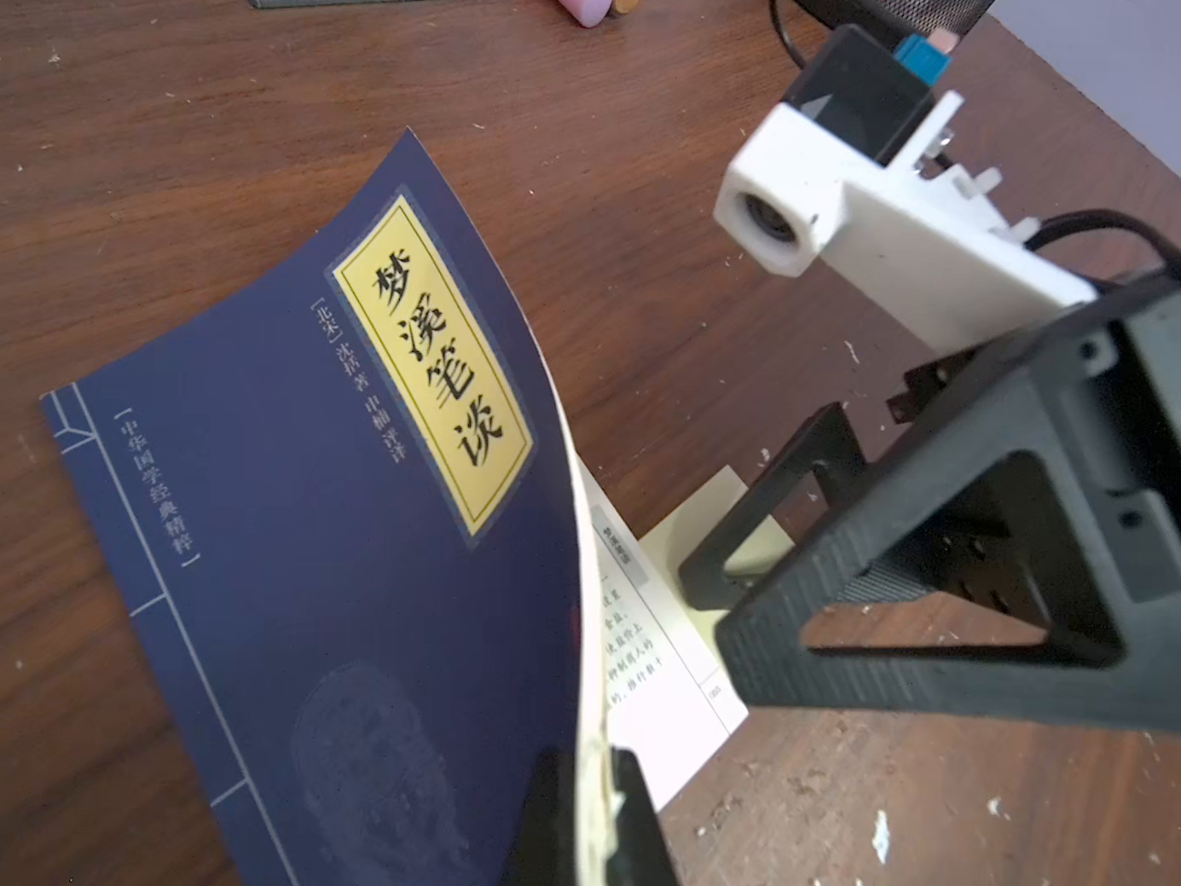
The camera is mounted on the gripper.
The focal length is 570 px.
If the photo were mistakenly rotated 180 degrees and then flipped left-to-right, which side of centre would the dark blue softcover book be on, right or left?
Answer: Left.
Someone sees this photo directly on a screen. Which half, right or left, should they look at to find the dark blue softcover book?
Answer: Left.
